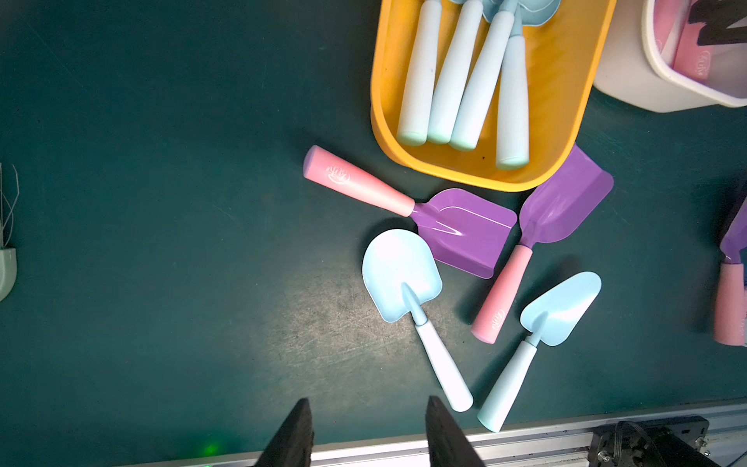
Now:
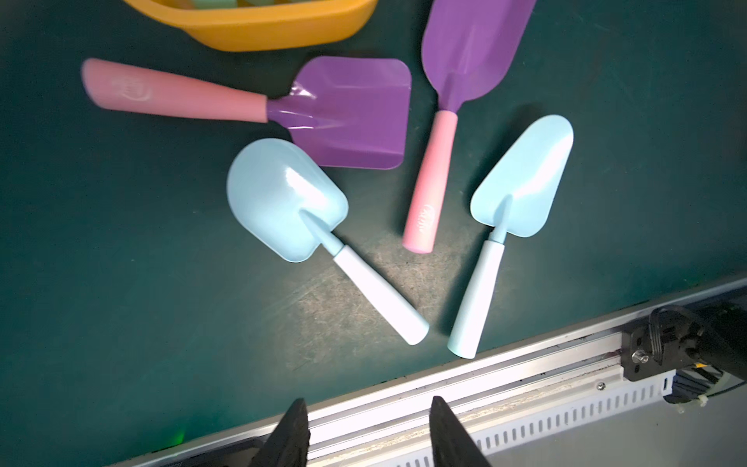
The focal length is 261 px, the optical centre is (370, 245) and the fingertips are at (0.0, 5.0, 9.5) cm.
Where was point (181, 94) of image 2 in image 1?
[365, 186]
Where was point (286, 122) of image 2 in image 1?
[419, 221]
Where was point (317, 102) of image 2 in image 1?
[443, 213]
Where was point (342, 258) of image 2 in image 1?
[425, 328]
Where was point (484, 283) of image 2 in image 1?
[519, 374]
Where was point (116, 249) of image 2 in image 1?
[246, 271]
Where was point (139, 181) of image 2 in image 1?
[290, 226]
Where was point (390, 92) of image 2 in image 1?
[498, 226]
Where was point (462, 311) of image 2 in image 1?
[496, 391]
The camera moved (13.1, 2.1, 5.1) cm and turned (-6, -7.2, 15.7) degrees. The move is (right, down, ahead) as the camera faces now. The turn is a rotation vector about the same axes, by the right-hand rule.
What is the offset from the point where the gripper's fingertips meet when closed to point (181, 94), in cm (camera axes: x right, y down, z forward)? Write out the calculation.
Match in image 1: (365, 186)
Lens distortion: small
Corrected for the turn = (365, 186) rotated by (6, 7.2, -15.7) degrees = (378, 156)
Parallax in x = 378 − 181 = 197 px
Pixels from centre = 378 − 370 = 8 px
Depth = (focal length × move right − pixels from centre × move ahead) ÷ parallax = (261 × 13.1 − 8 × 5.1) ÷ 197 = (3419.1 − 40.8) ÷ 197 = 3378.3 ÷ 197 = 17.1 cm
Right of the camera ≈ -12.3 cm
Down from the camera ≈ -9.2 cm
From the fingertips = (right, down, depth) − fingertips = (-12.3, -9.2, 17.1) − (0.0, 5.0, 9.5) = (-12.3, -14.2, 7.6) cm
Would the fingertips close on that exact spot? no
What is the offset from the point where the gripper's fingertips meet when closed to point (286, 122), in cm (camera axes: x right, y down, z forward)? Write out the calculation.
Match in image 1: (419, 221)
Lens distortion: small
Corrected for the turn = (419, 221) rotated by (6, 7.2, -15.7) degrees = (442, 175)
Parallax in x = 442 − 286 = 156 px
Pixels from centre = 442 − 370 = 72 px
Depth = (focal length × move right − pixels from centre × move ahead) ÷ parallax = (261 × 13.1 − 72 × 5.1) ÷ 156 = (3419.1 − 367.2) ÷ 156 = 3051.9 ÷ 156 = 19.6 cm
Right of the camera ≈ -6.3 cm
Down from the camera ≈ -8.6 cm
From the fingertips = (right, down, depth) − fingertips = (-6.3, -8.6, 19.6) − (0.0, 5.0, 9.5) = (-6.3, -13.6, 10.1) cm
Would the fingertips close on that exact spot? no
